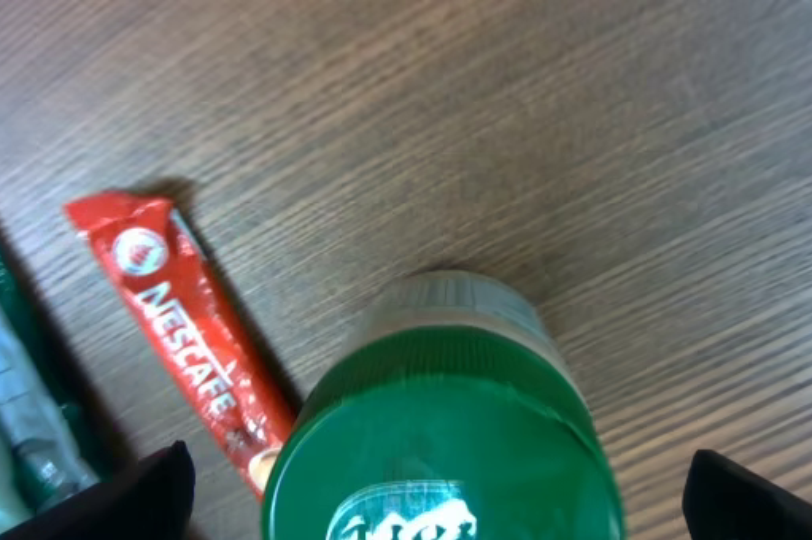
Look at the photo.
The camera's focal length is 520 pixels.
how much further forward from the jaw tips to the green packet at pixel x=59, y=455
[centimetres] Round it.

6 centimetres

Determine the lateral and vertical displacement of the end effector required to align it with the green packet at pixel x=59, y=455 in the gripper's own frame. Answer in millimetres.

127 millimetres left, then 52 millimetres down

